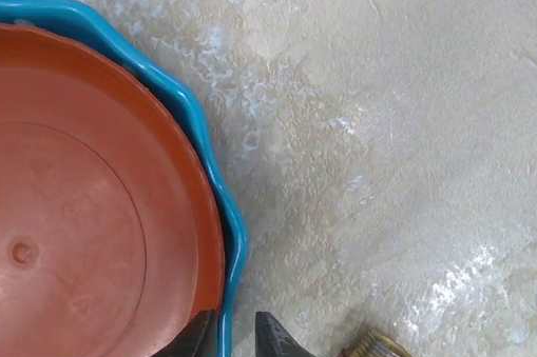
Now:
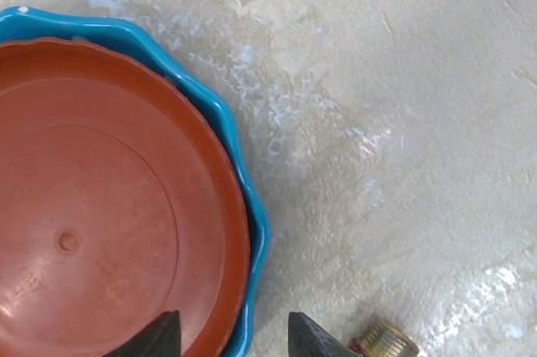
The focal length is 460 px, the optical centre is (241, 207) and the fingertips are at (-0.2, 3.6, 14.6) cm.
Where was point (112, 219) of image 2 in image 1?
[72, 227]
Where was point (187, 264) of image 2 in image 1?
[156, 275]
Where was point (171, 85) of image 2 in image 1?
[131, 76]
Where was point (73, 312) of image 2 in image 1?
[32, 330]
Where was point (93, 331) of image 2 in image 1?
[56, 350]
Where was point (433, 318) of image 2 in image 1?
[428, 324]
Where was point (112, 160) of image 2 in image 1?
[69, 161]
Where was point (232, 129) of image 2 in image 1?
[201, 123]
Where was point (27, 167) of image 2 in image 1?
out of view
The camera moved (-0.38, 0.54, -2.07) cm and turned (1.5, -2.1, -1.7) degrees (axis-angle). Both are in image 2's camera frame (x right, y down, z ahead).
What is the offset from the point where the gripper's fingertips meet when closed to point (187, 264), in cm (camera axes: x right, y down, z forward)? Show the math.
Match in image 1: (156, 275)
Lens distortion: small
With the camera's turn undone = (156, 275) rotated by (-1.5, 2.1, 1.7) degrees = (171, 285)
Parallax in y = 285 - 264 = 21 px
Pixels from centre = 285 - 207 = 78 px
Depth = (focal length * move down - pixels from centre * move ahead) / parallax = (460 * 0.54 - 78 * (-2.07)) / 21 = (248.4 - (-161.46)) / 21 = 409.86 / 21 = 19.5 cm
Right of the camera = (x - centre x) * depth / focal length = (187 - 241) * 19.5 / 460 = -2.3 cm
Down from the camera = (y - centre y) * depth / focal length = (264 - 207) * 19.5 / 460 = 2.4 cm
Offset = (right, down, depth) - fingertips = (-2.3, 2.4, 19.5) - (-0.2, 3.6, 14.6) = (-2.1, -1.2, 4.9) cm
Is that point where the fingertips would close? no
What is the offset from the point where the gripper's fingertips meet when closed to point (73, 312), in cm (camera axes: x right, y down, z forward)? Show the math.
Match in image 1: (32, 330)
Lens distortion: small
With the camera's turn undone = (32, 330) rotated by (-1.5, 2.1, 1.7) degrees = (47, 335)
Parallax in x = 47 - 73 = -26 px
Pixels from centre = 47 - 241 = -194 px
Depth = (focal length * move right - pixels from centre * move ahead) / parallax = (460 * (-0.38) - (-194) * (-2.07)) / (-26) = (-174.8 - 401.58) / (-26) = -576.38 / (-26) = 22.2 cm
Right of the camera = (x - centre x) * depth / focal length = (73 - 241) * 22.2 / 460 = -8.1 cm
Down from the camera = (y - centre y) * depth / focal length = (312 - 207) * 22.2 / 460 = 5.1 cm
Offset = (right, down, depth) - fingertips = (-8.1, 5.1, 22.2) - (-0.2, 3.6, 14.6) = (-7.9, 1.5, 7.6) cm
Is that point where the fingertips would close? no
